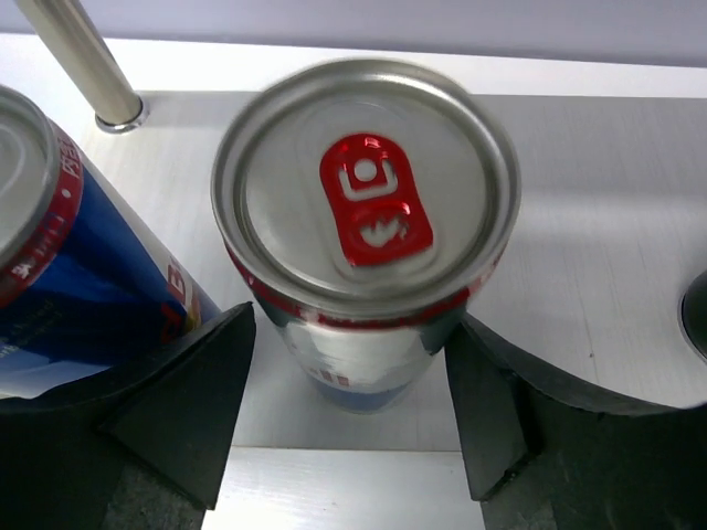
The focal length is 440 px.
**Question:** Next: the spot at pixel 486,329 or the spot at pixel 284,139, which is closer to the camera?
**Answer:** spot at pixel 284,139

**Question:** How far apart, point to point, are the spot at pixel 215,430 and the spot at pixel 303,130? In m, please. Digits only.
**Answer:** 0.083

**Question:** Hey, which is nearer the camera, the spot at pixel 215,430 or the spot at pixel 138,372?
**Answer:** spot at pixel 138,372

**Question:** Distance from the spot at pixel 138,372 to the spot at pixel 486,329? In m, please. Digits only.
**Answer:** 0.085

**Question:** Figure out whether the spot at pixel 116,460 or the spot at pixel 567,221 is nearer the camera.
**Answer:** spot at pixel 116,460

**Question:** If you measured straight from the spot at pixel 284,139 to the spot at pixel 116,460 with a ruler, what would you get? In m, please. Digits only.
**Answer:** 0.060

